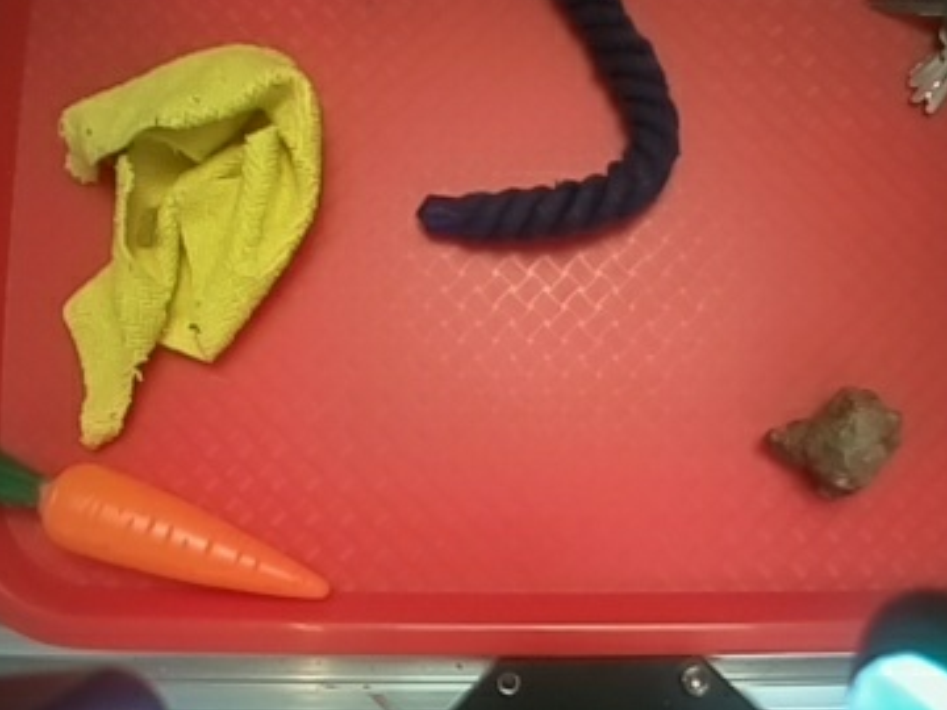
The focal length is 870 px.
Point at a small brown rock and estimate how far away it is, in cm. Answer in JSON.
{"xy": [840, 437], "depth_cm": 28.4}
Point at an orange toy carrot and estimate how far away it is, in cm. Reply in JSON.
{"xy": [156, 529], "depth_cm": 28.1}
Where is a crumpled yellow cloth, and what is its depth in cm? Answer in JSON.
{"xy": [195, 219], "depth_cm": 29.7}
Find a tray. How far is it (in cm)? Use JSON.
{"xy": [524, 403], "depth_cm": 30.0}
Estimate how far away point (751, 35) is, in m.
0.315
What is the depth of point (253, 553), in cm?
28.3
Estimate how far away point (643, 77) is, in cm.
30.1
